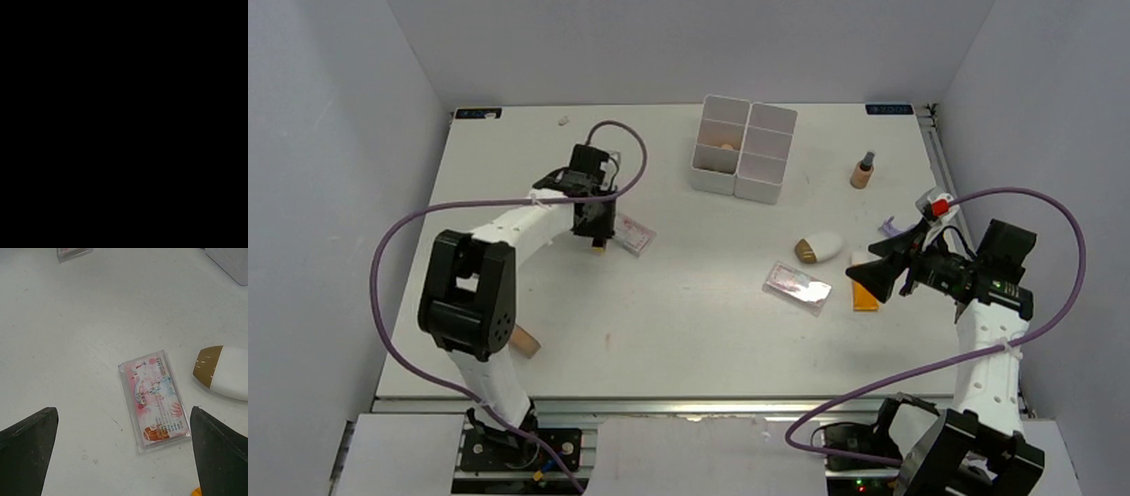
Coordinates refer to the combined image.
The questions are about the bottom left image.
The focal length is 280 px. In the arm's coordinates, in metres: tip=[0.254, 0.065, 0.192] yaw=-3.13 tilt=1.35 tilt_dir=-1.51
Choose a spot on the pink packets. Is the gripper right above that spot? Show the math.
Pink packets: pixel (154, 396)
Where the gripper would land: (166, 469)
Offset right in the image ≈ -0.009 m
Offset up in the image ≈ 0.081 m
Image right, in the arm's axes = (cos(yaw), sin(yaw)) = (cos(-3.13), sin(-3.13)) = (-1.000, -0.012)
Image up, in the arm's axes = (-sin(yaw), cos(yaw)) = (0.012, -1.000)
Move = offset right × image right + offset up × image up = -0.009 × (-1.000, -0.012) + 0.081 × (0.012, -1.000) = (0.010, -0.081) m
Goal = tip + move = (0.254, 0.065) + (0.010, -0.081) = (0.264, -0.016) m
Distance to move = √(0.010² + (-0.081)²) = 0.082 m
Lined up (within 0.02 m)? 0.082 ≥ 0.02, so no
